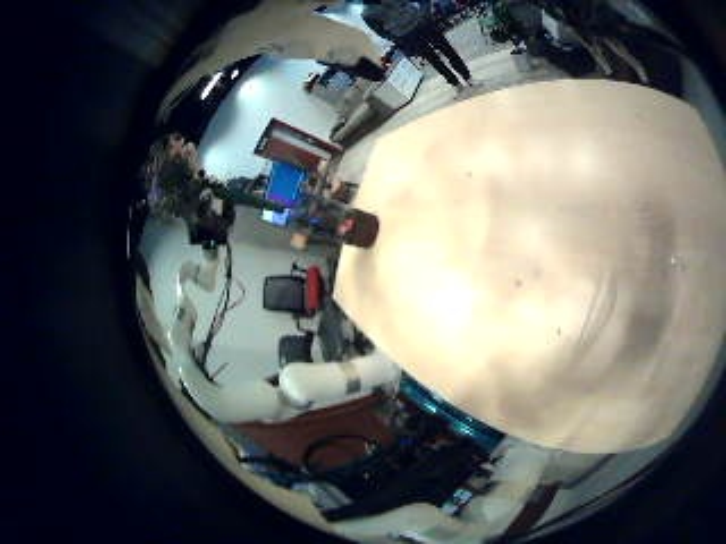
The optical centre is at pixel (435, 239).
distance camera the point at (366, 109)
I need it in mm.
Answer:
Around 2306 mm.
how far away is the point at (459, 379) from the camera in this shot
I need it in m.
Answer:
Around 0.265 m.
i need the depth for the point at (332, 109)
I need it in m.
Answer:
Around 2.993 m.
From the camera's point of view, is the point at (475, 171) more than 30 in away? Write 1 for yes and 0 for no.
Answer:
0
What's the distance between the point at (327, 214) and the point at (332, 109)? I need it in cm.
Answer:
Around 453.4 cm.
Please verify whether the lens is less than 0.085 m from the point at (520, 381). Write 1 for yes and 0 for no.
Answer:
0
